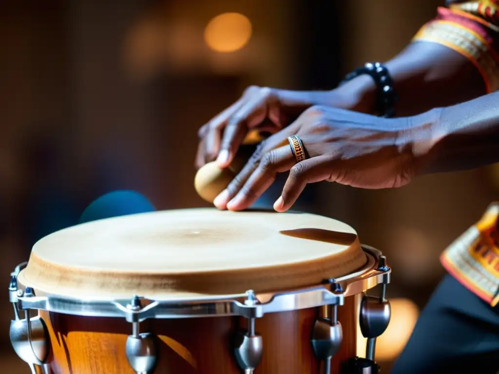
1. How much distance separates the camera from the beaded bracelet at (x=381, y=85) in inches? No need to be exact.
31 inches
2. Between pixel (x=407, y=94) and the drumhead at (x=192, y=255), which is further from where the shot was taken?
pixel (x=407, y=94)
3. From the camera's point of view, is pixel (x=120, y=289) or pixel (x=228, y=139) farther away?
pixel (x=228, y=139)
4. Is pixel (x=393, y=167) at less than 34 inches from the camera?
yes
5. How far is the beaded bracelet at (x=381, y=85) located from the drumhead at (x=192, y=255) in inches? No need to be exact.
13 inches
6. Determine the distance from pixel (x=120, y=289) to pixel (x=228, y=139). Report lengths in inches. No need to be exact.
9 inches
